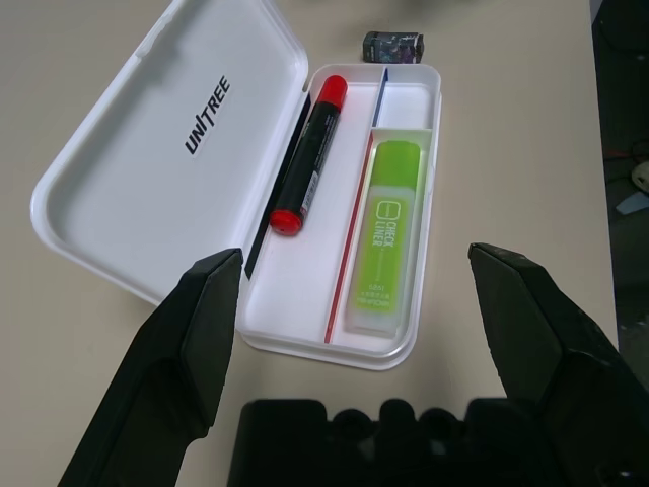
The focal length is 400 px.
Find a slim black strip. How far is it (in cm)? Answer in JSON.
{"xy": [276, 187], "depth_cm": 22.7}
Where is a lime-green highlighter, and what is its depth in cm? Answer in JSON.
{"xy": [384, 238], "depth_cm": 19.8}
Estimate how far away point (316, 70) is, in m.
0.300
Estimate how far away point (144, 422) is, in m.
0.073
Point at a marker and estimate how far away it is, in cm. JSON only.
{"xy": [309, 156], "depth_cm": 23.2}
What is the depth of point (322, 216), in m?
0.222
